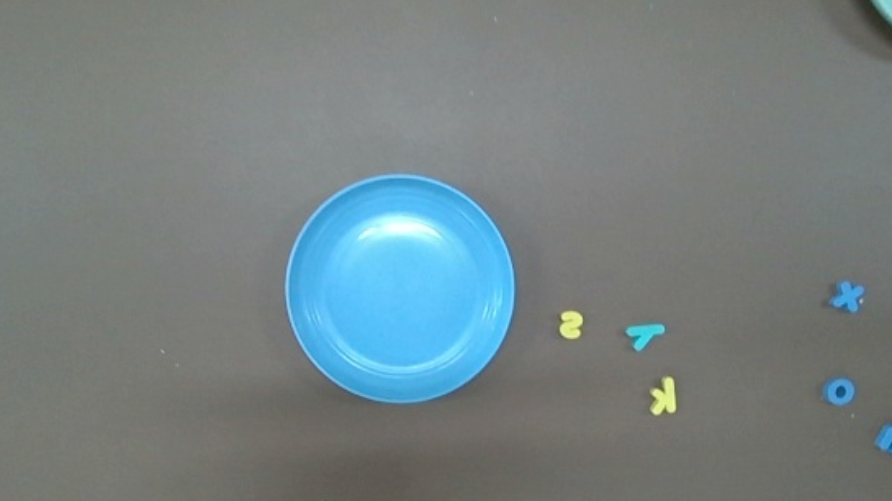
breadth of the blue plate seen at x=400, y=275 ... 19.5 cm.
